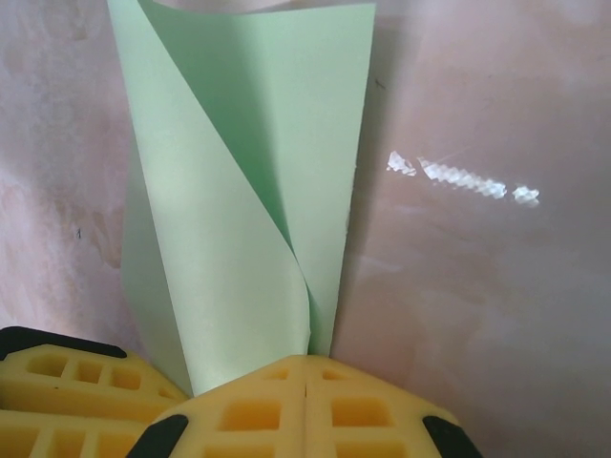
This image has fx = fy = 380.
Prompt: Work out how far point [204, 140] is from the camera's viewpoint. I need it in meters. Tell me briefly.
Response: It's about 0.092 m away.

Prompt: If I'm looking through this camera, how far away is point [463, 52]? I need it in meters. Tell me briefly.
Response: Maybe 0.064 m.

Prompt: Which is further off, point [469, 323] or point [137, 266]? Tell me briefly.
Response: Point [137, 266] is the more distant one.

